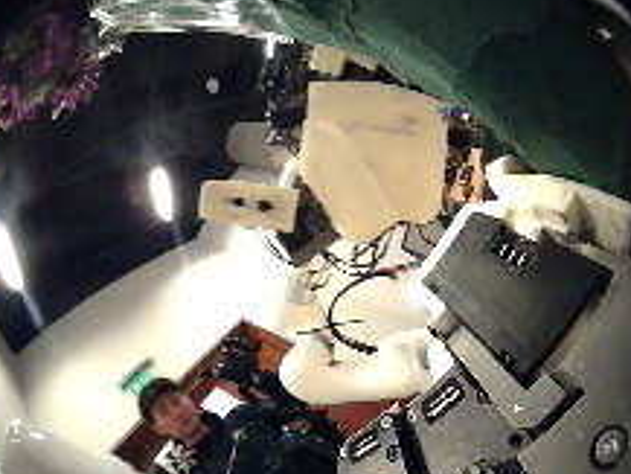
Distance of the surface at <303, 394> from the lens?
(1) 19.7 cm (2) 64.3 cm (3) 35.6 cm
(3)

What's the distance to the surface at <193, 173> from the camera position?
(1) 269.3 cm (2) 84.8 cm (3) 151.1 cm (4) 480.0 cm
(1)

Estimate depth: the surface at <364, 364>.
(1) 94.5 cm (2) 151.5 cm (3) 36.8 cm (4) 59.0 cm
(3)

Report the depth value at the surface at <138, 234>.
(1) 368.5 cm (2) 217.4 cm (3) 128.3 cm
(2)

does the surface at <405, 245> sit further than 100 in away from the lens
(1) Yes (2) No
(2)

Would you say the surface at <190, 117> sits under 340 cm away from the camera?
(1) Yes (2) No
(1)

